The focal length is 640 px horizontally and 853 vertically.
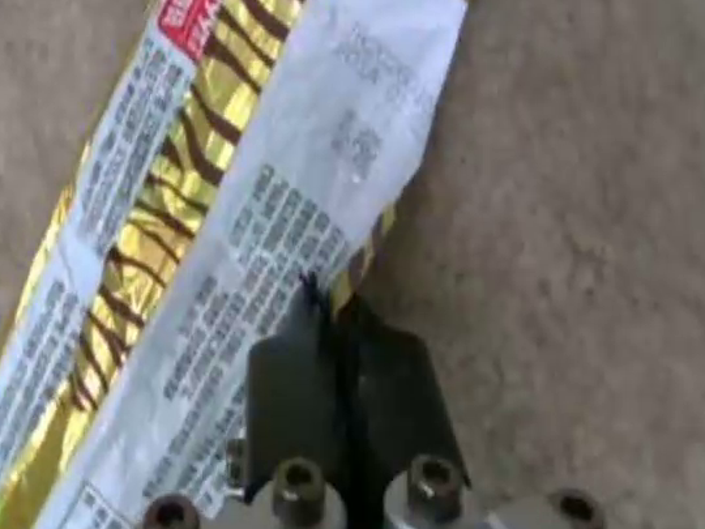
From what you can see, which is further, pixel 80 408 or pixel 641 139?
pixel 80 408

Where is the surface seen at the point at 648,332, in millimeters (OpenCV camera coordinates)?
(50, 9, 116)

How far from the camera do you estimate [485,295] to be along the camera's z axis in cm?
12.2

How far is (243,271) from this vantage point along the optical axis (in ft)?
0.428

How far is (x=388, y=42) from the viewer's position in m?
0.124

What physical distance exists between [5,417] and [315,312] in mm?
78

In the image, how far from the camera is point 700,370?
4.53 inches

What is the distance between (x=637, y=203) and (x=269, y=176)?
6.6cm

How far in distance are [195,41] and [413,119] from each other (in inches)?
1.79

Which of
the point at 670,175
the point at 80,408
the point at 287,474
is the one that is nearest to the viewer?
the point at 287,474

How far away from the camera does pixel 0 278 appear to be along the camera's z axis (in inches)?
5.68

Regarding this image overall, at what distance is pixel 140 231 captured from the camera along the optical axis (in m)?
0.133

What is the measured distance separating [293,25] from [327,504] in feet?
0.234

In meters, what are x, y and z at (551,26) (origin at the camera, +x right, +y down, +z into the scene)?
(0.033, -0.030, 0.114)

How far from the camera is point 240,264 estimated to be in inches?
5.14

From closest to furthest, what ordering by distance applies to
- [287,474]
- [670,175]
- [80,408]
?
[287,474] < [670,175] < [80,408]

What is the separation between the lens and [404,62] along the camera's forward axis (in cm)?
12.3

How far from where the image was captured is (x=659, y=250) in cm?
11.4

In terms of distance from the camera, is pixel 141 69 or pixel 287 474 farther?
pixel 141 69

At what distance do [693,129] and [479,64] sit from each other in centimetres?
3.5

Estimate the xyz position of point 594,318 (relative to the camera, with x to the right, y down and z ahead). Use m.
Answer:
(0.042, 0.007, 0.118)

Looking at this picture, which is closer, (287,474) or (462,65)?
(287,474)
